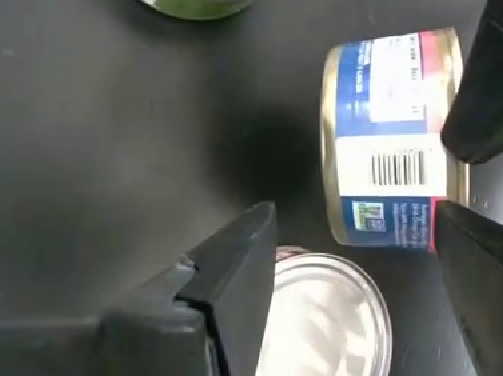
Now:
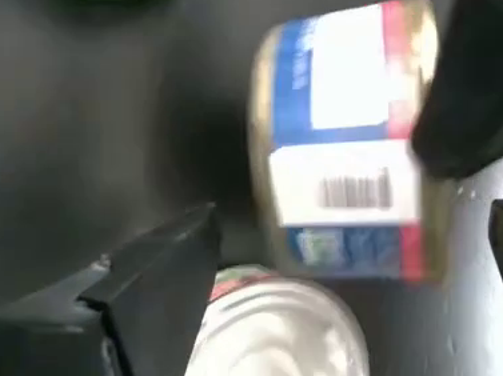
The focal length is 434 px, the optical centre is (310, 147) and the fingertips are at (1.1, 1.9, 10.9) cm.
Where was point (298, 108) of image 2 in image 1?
[359, 107]
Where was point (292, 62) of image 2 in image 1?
[356, 72]
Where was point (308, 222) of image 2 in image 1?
[360, 195]
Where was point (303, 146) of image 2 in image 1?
[361, 136]
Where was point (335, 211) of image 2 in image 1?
[382, 187]
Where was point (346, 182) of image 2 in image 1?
[392, 164]
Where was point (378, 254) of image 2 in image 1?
[410, 223]
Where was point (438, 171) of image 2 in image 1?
[462, 157]
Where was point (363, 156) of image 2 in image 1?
[406, 145]
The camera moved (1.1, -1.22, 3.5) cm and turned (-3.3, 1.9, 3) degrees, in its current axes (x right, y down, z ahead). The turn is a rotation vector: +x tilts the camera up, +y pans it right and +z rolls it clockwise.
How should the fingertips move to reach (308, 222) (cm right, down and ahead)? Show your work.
In image 1: (360, 195)
Lens distortion: small
With the camera's turn undone = (360, 195) rotated by (3.3, -1.9, -3) degrees = (347, 167)
Parallax in y = 167 − 222 = -55 px
Pixels from centre = 167 − 147 = 20 px
Depth = (focal length × move down − pixels from centre × move ahead) / parallax = (434 × (-1.22) − 20 × 3.5) / (-55) = (-529.48 − 70) / (-55) = -599.48 / (-55) = 10.9 cm
Right of the camera = (x − centre x) × depth / focal length = (308 − 310) × 10.9 / 434 = -0.1 cm
Down from the camera = (y − centre y) × depth / focal length = (222 − 147) × 10.9 / 434 = 1.9 cm
From the fingertips = (right, down, depth) − fingertips = (-0.1, 1.9, 10.9) − (1.1, 1.9, 10.9) = (-1.2, 0.0, 0.0) cm
Would the fingertips close on that exact spot? yes
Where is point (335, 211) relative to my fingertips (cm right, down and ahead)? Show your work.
In image 1: (382, 187)
Lens distortion: small
With the camera's turn undone = (382, 187) rotated by (3.3, -1.9, -3) degrees = (368, 158)
Parallax in y = 158 − 211 = -53 px
Pixels from centre = 158 − 147 = 11 px
Depth = (focal length × move down − pixels from centre × move ahead) / parallax = (434 × (-1.22) − 11 × 3.5) / (-53) = (-529.48 − 38.5) / (-53) = -567.98 / (-53) = 10.7 cm
Right of the camera = (x − centre x) × depth / focal length = (335 − 310) × 10.7 / 434 = 0.6 cm
Down from the camera = (y − centre y) × depth / focal length = (211 − 147) × 10.7 / 434 = 1.6 cm
From the fingertips = (right, down, depth) − fingertips = (0.6, 1.6, 10.7) − (1.1, 1.9, 10.9) = (-0.5, -0.3, -0.2) cm
Would the fingertips close on that exact spot? yes
